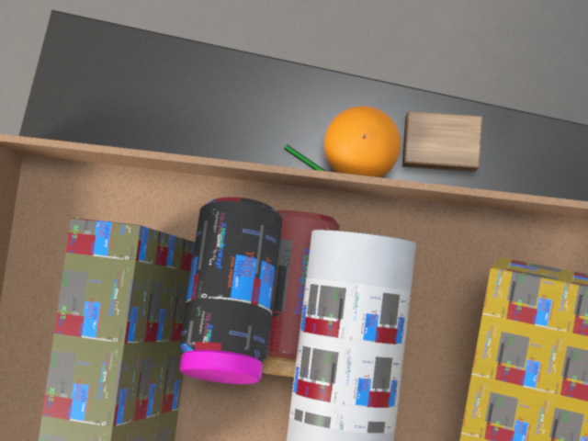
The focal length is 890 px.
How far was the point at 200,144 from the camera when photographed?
861mm

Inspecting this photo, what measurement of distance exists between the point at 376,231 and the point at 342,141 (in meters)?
0.101

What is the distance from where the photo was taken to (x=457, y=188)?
77.4cm

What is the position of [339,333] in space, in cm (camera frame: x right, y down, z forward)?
(3.6, 8.9, 70.5)

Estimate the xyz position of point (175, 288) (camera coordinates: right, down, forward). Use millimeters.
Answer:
(-104, 60, 783)

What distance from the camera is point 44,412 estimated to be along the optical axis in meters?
0.688

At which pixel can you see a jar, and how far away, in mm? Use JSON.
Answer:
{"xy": [231, 291], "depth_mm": 710}

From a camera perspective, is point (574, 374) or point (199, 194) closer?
point (574, 374)

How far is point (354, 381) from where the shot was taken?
700 millimetres

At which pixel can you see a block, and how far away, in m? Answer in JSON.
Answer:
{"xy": [442, 141], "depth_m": 0.825}

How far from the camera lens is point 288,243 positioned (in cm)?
77.9

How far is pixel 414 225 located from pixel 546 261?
0.127 meters

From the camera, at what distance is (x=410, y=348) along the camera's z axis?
832 millimetres

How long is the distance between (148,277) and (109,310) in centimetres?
4.6

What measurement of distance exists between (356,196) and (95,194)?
0.251m

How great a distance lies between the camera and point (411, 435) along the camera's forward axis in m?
0.824

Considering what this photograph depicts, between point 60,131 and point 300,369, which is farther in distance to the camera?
point 60,131

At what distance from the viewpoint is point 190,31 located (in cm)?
164.0
